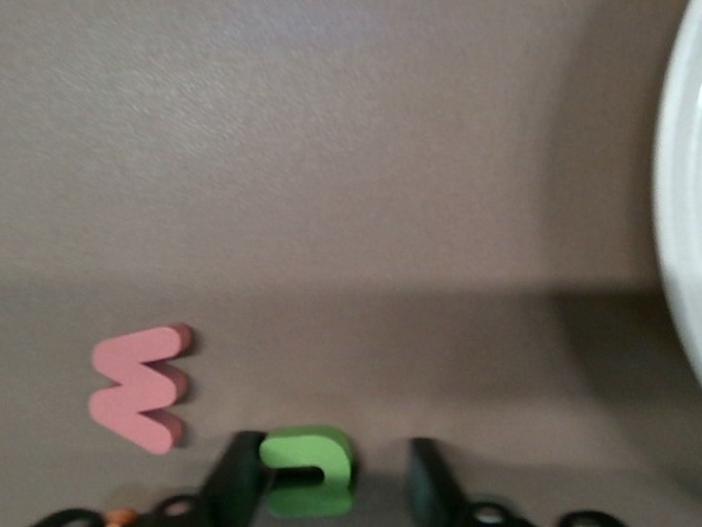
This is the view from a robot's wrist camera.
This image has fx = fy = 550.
Tell me how far into the scene point (x=302, y=52) sits, measured from the camera.
(A) 24.9 cm
(B) 14.4 cm
-> B
Which is closer to where the photo was taken from, point (x=419, y=470) or point (x=115, y=501)?
(A) point (x=419, y=470)
(B) point (x=115, y=501)
-> A
Along the viewing direction, how far away is point (x=581, y=242)?
(A) 14.0 cm
(B) 28.9 cm
-> A
Point (x=398, y=20) is how far from the camera?
(A) 14.0 cm
(B) 101.5 cm
(C) 52.5 cm
(D) 27.2 cm
-> A
